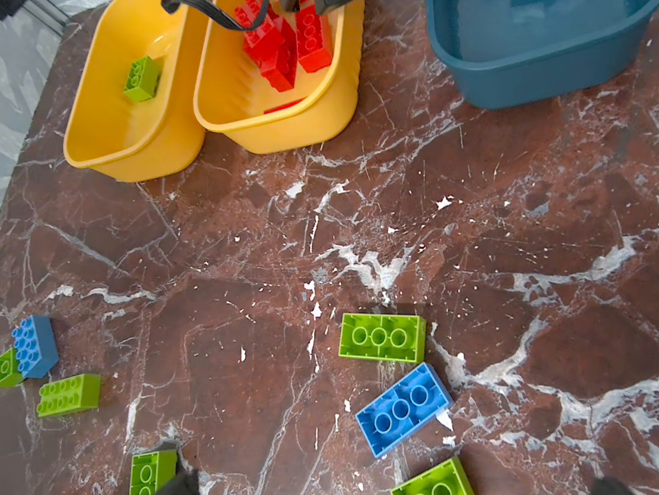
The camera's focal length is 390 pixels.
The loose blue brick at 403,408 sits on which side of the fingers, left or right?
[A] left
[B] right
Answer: [B]
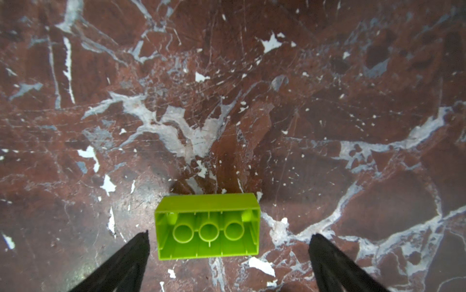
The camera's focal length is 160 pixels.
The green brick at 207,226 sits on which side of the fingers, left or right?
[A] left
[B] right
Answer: [A]
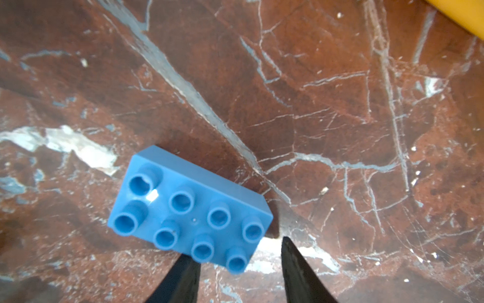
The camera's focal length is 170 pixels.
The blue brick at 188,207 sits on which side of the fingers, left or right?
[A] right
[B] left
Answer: [B]
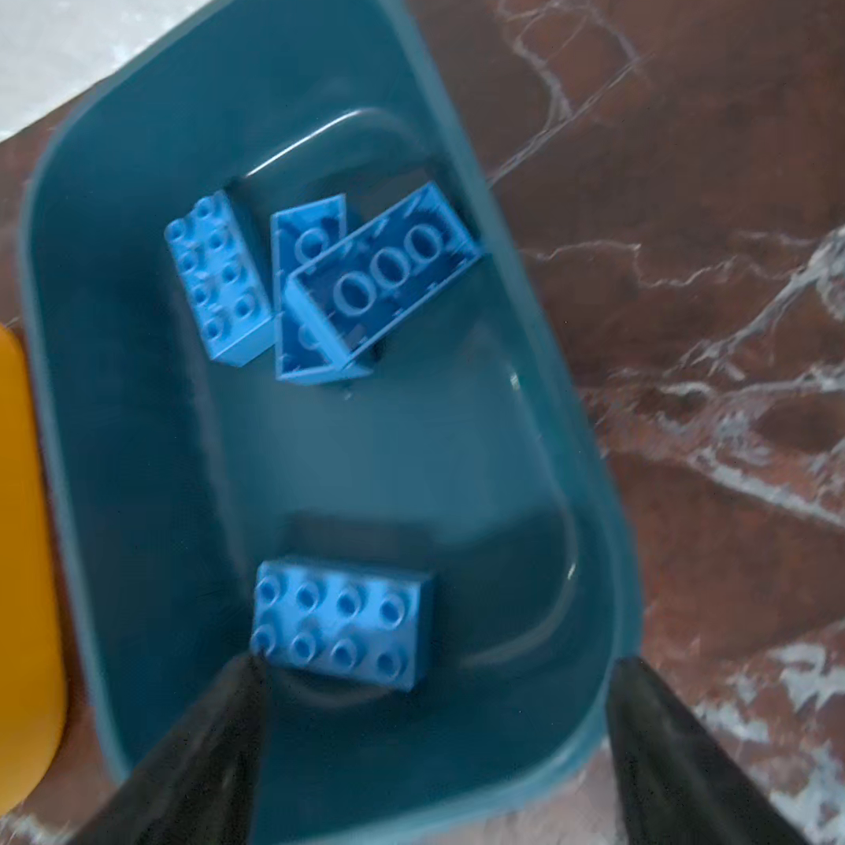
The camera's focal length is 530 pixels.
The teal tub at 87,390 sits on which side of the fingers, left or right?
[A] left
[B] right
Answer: [A]
